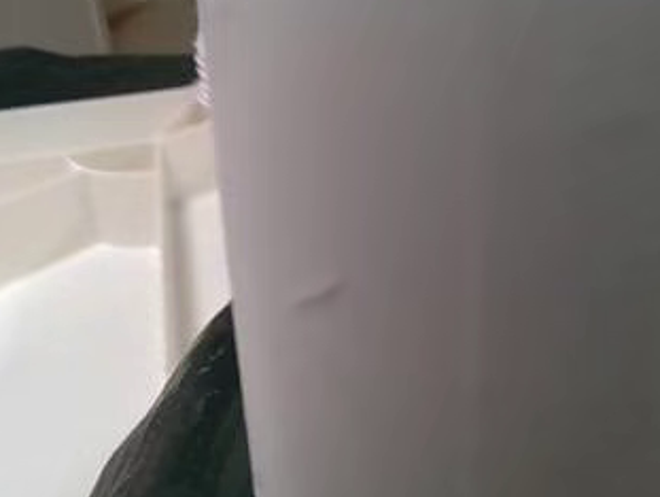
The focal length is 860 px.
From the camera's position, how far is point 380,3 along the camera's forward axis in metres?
0.05

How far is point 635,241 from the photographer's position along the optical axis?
0.161 feet

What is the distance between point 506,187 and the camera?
49mm

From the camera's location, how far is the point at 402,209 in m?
0.05

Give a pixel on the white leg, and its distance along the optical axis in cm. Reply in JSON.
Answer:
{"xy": [588, 185], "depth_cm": 4.8}

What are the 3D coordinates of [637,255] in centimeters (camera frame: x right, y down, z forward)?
(1.8, 0.0, 4.9)

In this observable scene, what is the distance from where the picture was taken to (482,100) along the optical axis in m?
0.05

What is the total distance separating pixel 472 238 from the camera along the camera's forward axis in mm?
51

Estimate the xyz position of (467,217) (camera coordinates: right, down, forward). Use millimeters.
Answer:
(8, -2, 50)

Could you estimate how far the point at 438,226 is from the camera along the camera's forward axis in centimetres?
5.1

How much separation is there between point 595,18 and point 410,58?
1.0cm

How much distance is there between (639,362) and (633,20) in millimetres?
21

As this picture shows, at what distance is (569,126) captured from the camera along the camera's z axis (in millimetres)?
47
